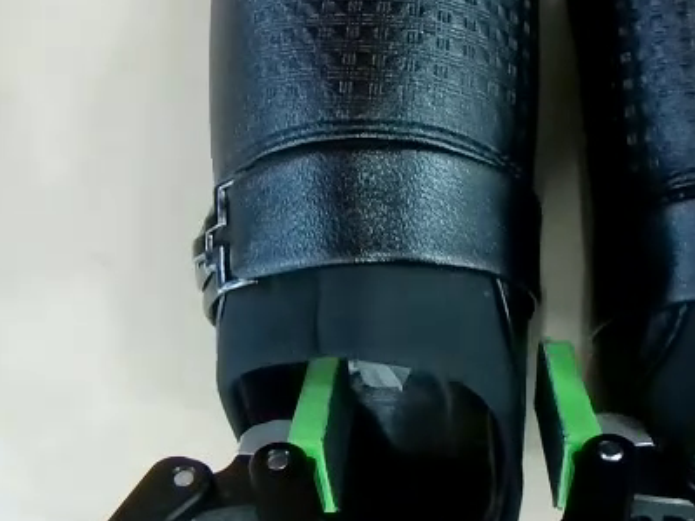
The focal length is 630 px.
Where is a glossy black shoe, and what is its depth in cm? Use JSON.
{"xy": [371, 243], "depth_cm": 11.3}
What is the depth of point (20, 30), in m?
0.188
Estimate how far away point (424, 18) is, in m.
0.122
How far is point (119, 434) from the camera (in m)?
0.251
